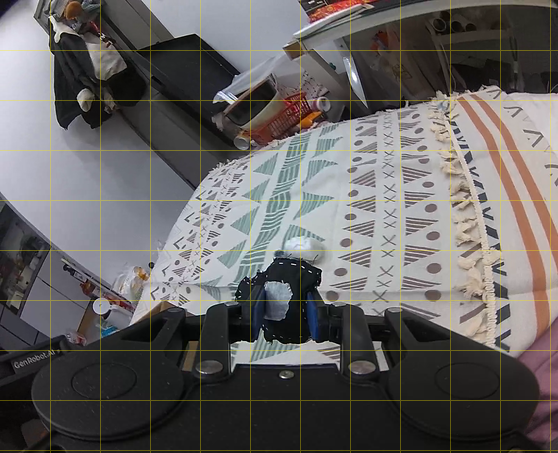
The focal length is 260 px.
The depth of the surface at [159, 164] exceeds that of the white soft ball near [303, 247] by one thousand two hundred eighty-eight millimetres.
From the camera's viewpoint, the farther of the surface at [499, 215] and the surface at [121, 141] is the surface at [121, 141].
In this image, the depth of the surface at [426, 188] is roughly three hundred thirty-three millimetres.
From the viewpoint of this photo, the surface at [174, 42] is seven hundred seventy-two millimetres away.
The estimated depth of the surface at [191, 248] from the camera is six hundred ten millimetres.
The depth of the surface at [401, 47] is five hundred seventy-eight millimetres.
